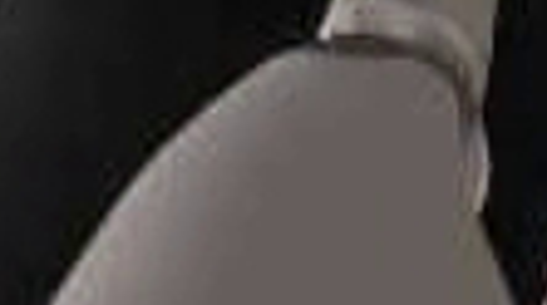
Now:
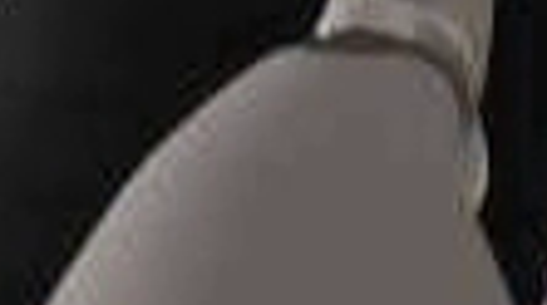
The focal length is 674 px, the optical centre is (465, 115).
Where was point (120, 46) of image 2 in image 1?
[129, 13]
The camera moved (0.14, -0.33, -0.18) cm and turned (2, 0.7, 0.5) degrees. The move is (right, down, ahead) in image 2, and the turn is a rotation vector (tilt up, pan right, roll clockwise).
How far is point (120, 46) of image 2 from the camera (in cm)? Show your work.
In image 1: (129, 13)
Lens distortion: too large to triangulate
Depth: about 110.6 cm
